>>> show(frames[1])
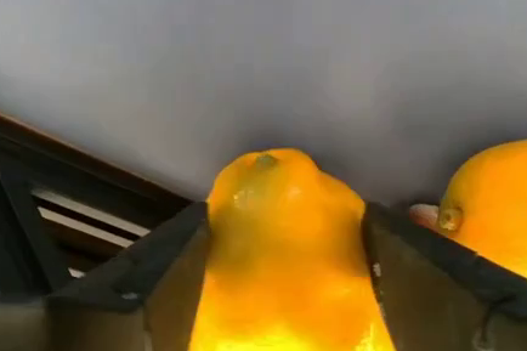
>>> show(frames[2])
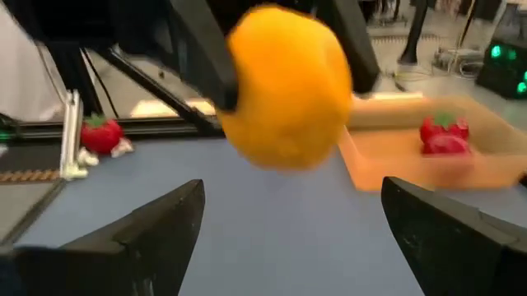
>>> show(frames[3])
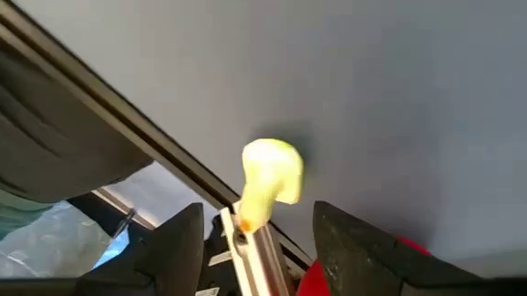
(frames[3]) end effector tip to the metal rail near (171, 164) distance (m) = 0.058
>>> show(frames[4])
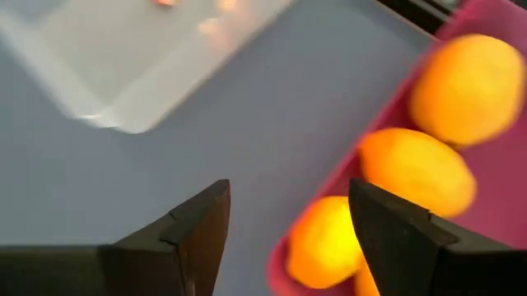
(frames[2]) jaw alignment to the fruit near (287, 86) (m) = left by 0.003, up by 0.045
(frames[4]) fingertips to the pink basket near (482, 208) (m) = right by 0.166, down by 0.065, forward by 0.087
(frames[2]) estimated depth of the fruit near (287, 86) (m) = 0.079
